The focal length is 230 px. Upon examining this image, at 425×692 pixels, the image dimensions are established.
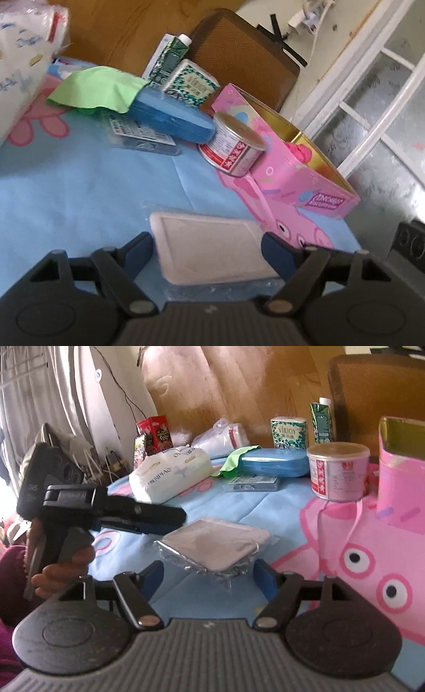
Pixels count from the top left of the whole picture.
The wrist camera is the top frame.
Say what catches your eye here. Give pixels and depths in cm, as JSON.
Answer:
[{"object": "blue cartoon-print cloth", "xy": [63, 198], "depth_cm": 13.4}]

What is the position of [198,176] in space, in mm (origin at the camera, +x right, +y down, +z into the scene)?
(-16, 4, 260)

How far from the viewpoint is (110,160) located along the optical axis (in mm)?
194

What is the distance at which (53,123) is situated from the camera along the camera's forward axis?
179 millimetres

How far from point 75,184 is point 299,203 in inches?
12.97

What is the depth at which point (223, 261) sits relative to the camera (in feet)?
0.492

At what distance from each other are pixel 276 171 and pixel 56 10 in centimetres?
43.4

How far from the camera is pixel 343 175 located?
604 millimetres

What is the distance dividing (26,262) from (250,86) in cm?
59.9

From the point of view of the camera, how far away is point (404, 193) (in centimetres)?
46.9

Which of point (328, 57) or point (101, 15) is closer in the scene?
point (101, 15)

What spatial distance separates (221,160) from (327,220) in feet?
0.889

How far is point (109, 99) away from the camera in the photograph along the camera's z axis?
205mm

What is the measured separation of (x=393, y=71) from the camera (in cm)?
53.6

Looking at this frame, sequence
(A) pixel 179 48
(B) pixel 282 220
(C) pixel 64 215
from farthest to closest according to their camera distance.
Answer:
(A) pixel 179 48 → (B) pixel 282 220 → (C) pixel 64 215

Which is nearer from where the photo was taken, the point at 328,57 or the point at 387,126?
the point at 387,126

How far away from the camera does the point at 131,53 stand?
0.432 meters

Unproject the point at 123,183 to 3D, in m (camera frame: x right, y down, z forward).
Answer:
(-0.072, 0.008, 0.183)
